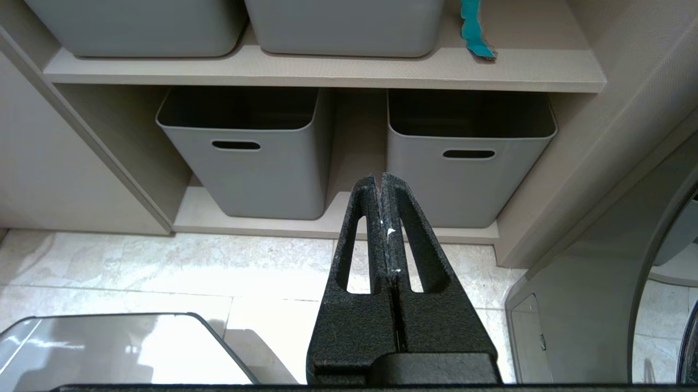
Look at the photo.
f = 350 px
For point (323, 32) versus the pale tiled floor at pixel (163, 262), the deeper object is the pale tiled floor at pixel (163, 262).
Taking depth into account, the pale tiled floor at pixel (163, 262) and point (582, 200) are 83.6 centimeters apart.
The z-distance from the camera to point (44, 26) is 46.8 centimeters.
Point (311, 135) is at a depth of 57.0 centimeters.
